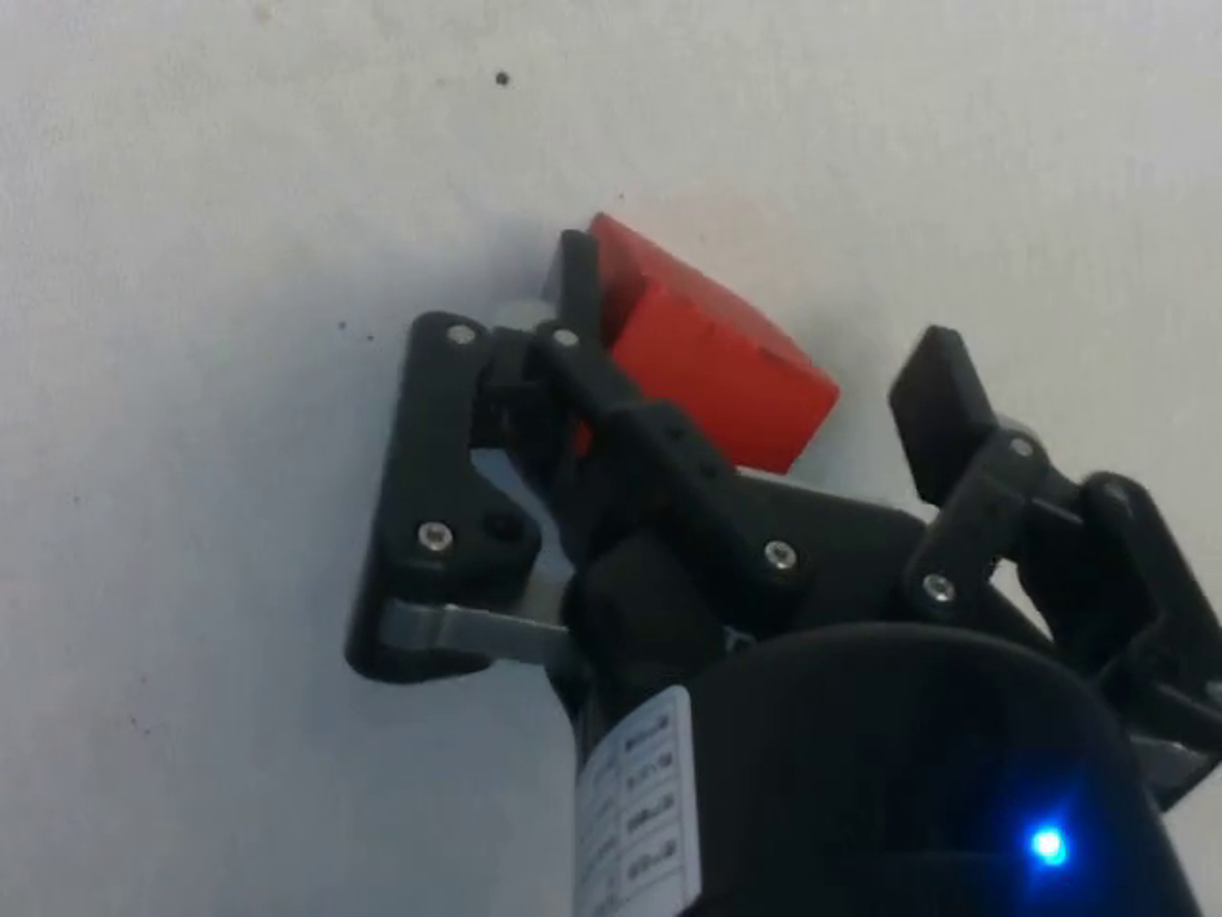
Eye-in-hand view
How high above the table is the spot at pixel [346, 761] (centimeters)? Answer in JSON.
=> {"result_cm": 0.0}
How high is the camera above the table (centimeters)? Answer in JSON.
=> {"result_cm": 24.9}
